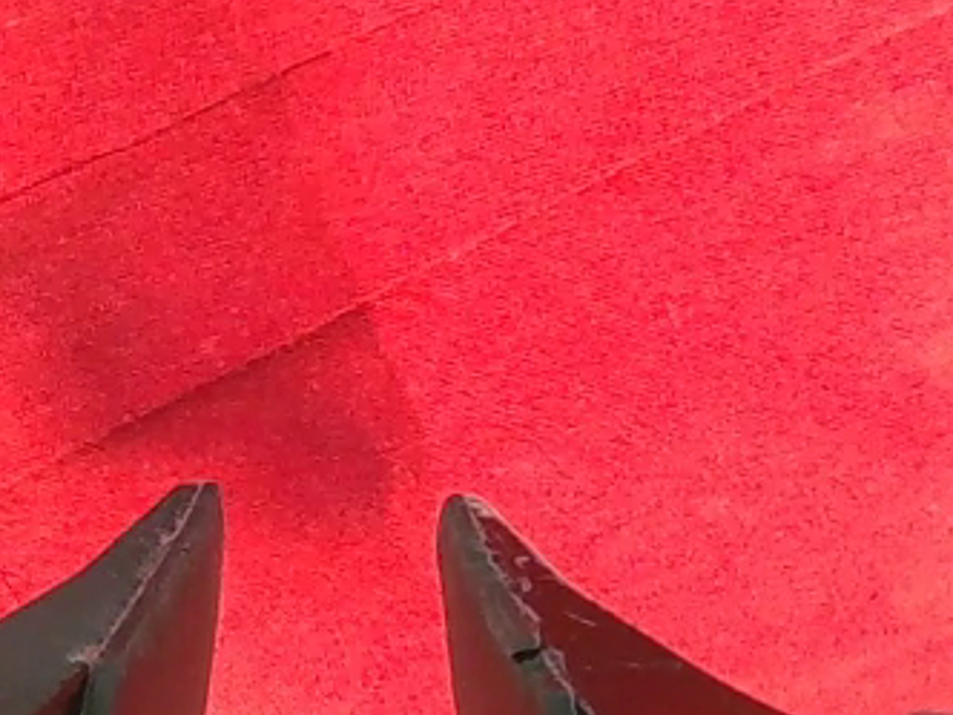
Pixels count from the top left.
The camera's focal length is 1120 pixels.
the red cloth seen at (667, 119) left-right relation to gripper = right
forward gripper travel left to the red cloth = 3.8 cm
